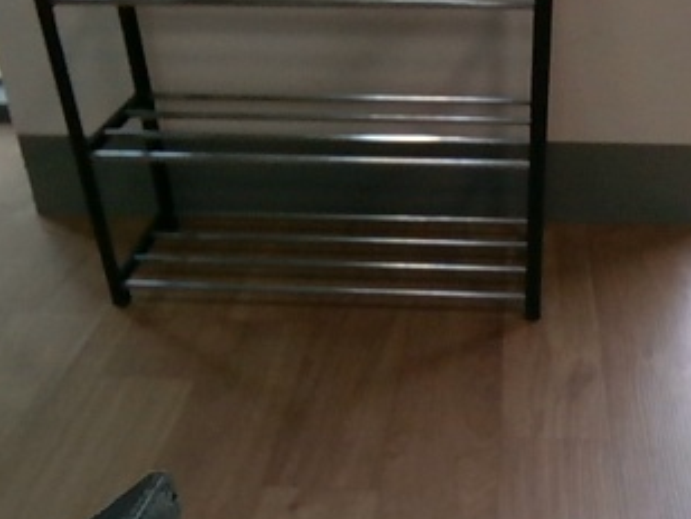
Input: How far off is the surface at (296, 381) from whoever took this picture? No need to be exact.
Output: ~93 cm
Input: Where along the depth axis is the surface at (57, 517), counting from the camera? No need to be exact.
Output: ~80 cm
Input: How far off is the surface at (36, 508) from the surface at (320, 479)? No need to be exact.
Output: ~25 cm
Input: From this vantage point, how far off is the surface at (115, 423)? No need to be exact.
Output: ~90 cm
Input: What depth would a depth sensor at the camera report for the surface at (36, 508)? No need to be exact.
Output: ~81 cm
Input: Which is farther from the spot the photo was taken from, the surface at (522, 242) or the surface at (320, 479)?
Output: the surface at (522, 242)
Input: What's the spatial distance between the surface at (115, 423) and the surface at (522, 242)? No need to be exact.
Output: ~54 cm
